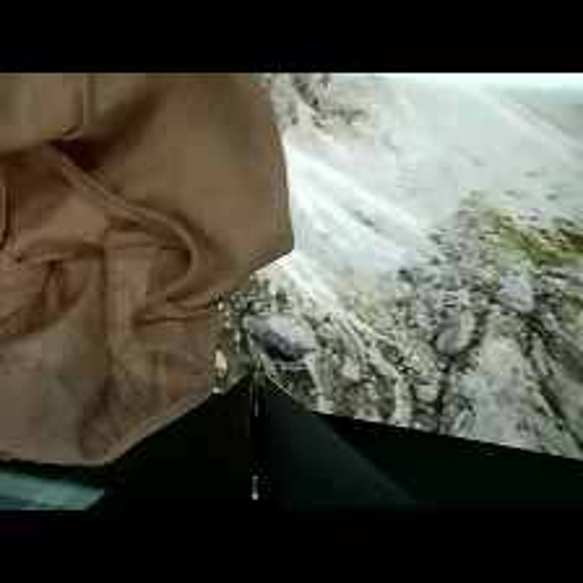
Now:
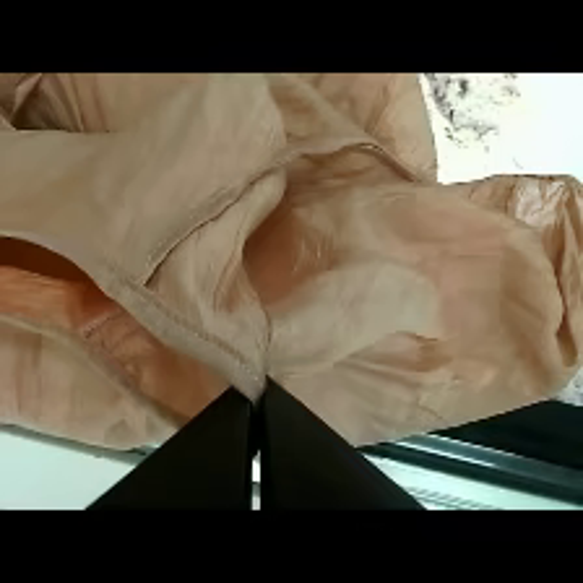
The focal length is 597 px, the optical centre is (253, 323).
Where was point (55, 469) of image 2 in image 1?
out of view
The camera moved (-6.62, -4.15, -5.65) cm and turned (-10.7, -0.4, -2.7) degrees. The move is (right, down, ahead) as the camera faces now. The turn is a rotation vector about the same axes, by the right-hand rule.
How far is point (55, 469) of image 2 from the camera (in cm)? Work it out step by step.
In image 1: out of view, so can't triangulate
Estimated depth: about 43.3 cm
